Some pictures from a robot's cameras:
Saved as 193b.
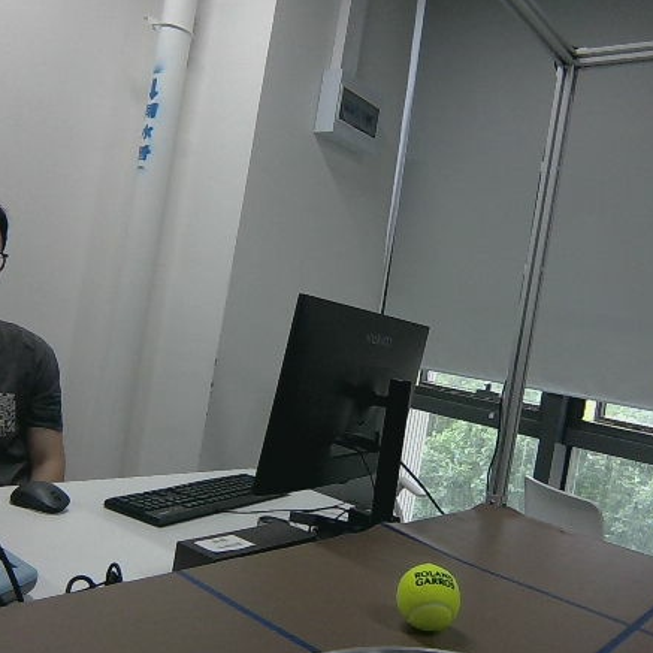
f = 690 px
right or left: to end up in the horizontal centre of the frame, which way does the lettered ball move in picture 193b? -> Left
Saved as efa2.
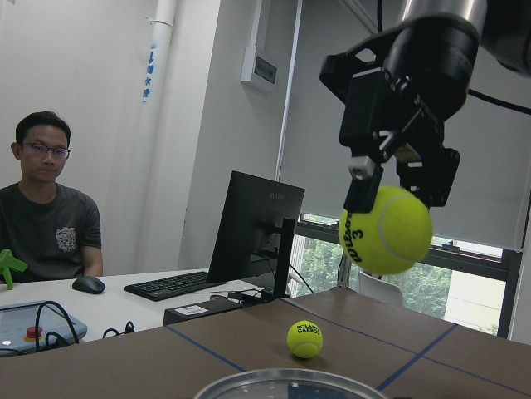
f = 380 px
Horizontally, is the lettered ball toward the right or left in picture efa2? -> Right
